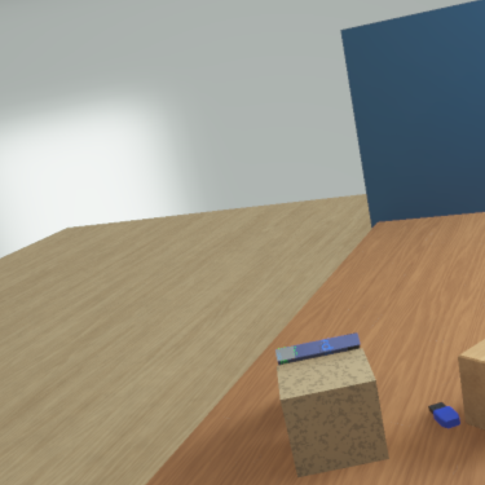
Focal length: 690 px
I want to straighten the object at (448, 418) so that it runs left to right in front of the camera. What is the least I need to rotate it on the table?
About 79°
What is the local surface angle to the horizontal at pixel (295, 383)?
About 0°
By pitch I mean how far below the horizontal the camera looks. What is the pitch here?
About 14°
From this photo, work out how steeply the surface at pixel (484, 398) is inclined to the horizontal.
About 90°
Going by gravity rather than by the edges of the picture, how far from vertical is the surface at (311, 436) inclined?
About 0°
